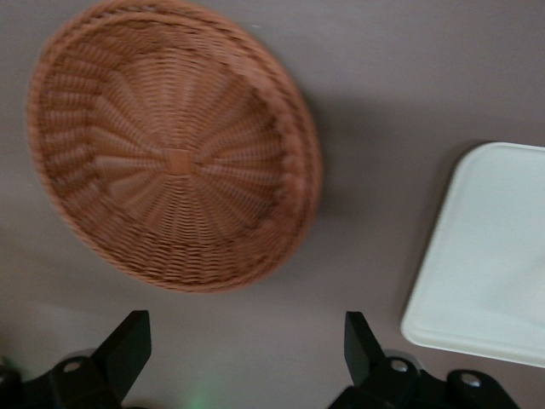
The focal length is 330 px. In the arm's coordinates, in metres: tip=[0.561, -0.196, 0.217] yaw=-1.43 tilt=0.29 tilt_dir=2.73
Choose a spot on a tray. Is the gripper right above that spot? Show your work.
Tray: pixel (494, 256)
Going straight down, the gripper lands at: (290, 186)
Offset right in the image ≈ 0.224 m
Offset up in the image ≈ -0.081 m
Image right, in the arm's axes = (cos(yaw), sin(yaw)) = (cos(-1.43), sin(-1.43)) = (0.140, -0.990)
Image up, in the arm's axes = (-sin(yaw), cos(yaw)) = (0.990, 0.140)
Move = offset right × image right + offset up × image up = 0.224 × (0.140, -0.990) + (-0.081) × (0.990, 0.140) = (-0.049, -0.233) m
New position = tip + move = (0.561, -0.196) + (-0.049, -0.233) = (0.512, -0.429) m
Distance to move = √((-0.049)² + (-0.233)²) = 0.238 m
Lined up (within 0.02 m)? 0.238 ≥ 0.02, so no
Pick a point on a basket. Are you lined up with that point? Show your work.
Basket: pixel (175, 153)
Going straight down, the gripper lands at: (290, 186)
Offset right in the image ≈ -0.126 m
Offset up in the image ≈ 0.026 m
Image right, in the arm's axes = (cos(yaw), sin(yaw)) = (cos(-1.43), sin(-1.43)) = (0.140, -0.990)
Image up, in the arm's axes = (-sin(yaw), cos(yaw)) = (0.990, 0.140)
Move = offset right × image right + offset up × image up = -0.126 × (0.140, -0.990) + 0.026 × (0.990, 0.140) = (0.008, 0.128) m
New position = tip + move = (0.561, -0.196) + (0.008, 0.128) = (0.569, -0.068) m
Distance to move = √(0.008² + 0.128²) = 0.128 m
Lined up (within 0.02 m)? 0.128 ≥ 0.02, so no
